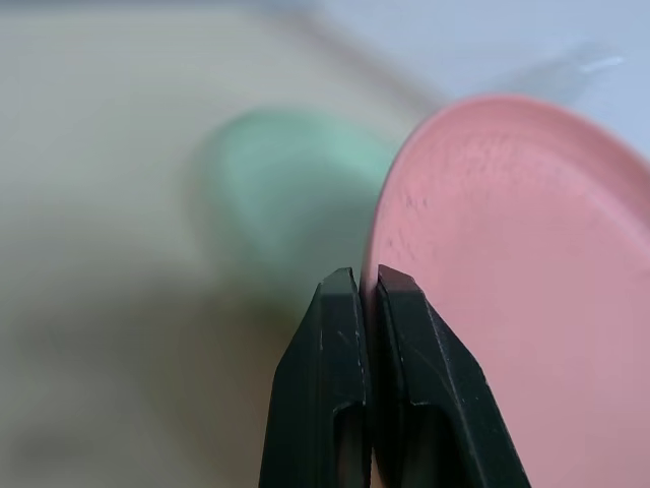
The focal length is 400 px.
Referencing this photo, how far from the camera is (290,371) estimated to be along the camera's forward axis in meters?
0.065

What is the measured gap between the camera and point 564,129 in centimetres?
17.0

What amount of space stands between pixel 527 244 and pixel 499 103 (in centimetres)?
5.5

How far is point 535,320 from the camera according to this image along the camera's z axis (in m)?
0.139

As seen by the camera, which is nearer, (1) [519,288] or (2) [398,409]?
(2) [398,409]

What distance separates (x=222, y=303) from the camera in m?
0.159

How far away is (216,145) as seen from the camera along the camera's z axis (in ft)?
0.750

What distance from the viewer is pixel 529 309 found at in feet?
0.459

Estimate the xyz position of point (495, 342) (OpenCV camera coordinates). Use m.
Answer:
(0.054, 0.030, 0.127)

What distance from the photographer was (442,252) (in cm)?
13.0

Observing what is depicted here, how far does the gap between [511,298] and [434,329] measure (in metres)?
0.082

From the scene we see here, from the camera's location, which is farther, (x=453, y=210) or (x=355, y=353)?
(x=453, y=210)

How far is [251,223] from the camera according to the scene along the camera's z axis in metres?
0.198

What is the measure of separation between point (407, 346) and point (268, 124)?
0.776ft

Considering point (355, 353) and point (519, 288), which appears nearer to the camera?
point (355, 353)

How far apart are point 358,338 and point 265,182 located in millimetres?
172

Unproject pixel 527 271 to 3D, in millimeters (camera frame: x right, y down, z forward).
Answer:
(74, 9, 147)

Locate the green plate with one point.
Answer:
[295,193]
